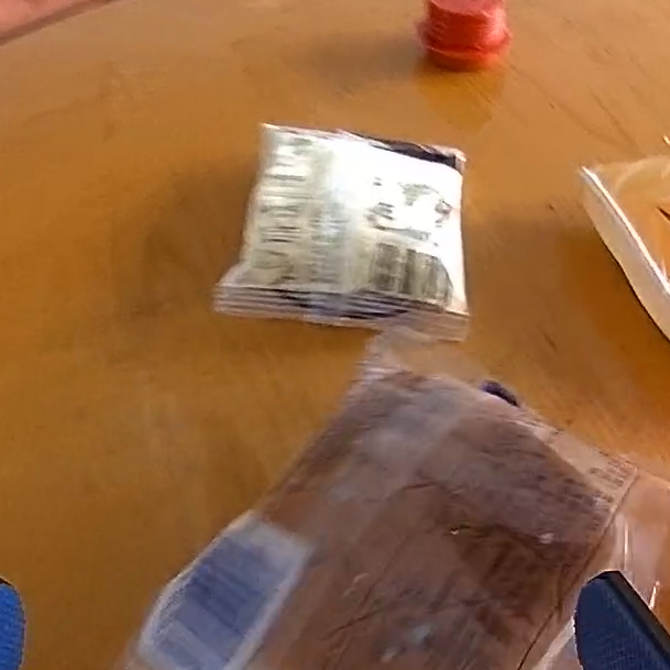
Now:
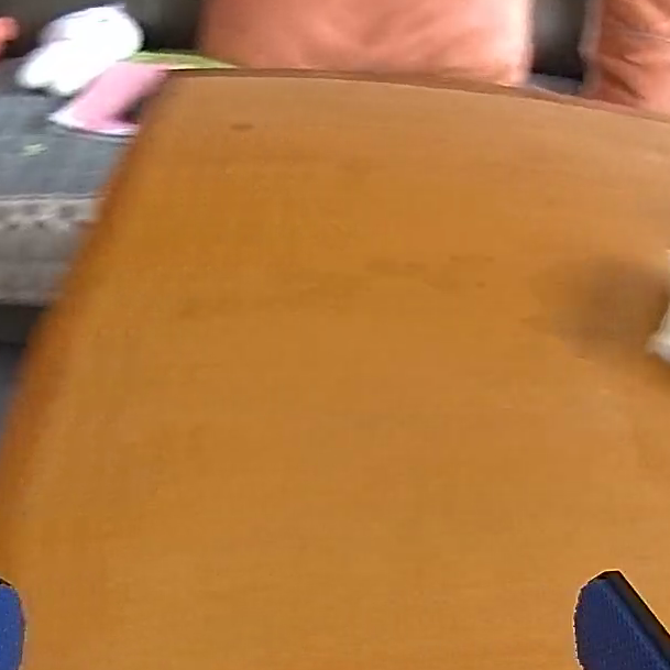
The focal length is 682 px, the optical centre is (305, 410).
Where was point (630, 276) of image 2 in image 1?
[215, 188]
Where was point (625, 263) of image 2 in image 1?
[208, 171]
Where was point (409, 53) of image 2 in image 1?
out of view
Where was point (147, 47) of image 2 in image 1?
out of view
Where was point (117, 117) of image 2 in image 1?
out of view
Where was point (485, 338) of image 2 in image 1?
out of view
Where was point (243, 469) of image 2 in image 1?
out of view
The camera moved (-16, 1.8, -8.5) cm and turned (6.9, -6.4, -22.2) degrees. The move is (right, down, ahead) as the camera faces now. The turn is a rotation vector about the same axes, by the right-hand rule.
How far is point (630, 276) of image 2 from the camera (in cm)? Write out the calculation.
Same point in image 1: (215, 188)
Lens distortion: too large to triangulate
Depth ≈ 34.6 cm
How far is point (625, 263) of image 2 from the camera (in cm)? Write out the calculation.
Same point in image 1: (208, 171)
Lens distortion: too large to triangulate
Depth ≈ 35.2 cm
